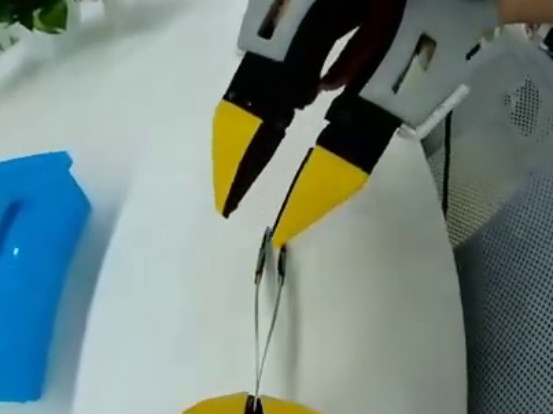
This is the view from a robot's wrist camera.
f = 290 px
Which one is less deep in the scene, the surface at (176, 29) or the surface at (331, 225)?
surface at (331, 225)
Report the depth value at the surface at (192, 170). I need it in m. Roughly is fine.
0.21
between the surface at (467, 159) and the surface at (416, 357) which is further from camera
surface at (467, 159)
What's the camera depth reading for the surface at (32, 154) (m)? Roughly is fine.
0.23
need distance the surface at (176, 29) to the surface at (331, 225)
I need it in m. Roughly is fine.
0.43
Give me the range from the camera to the surface at (266, 184). I need it in m. Roughly is fine.
0.21
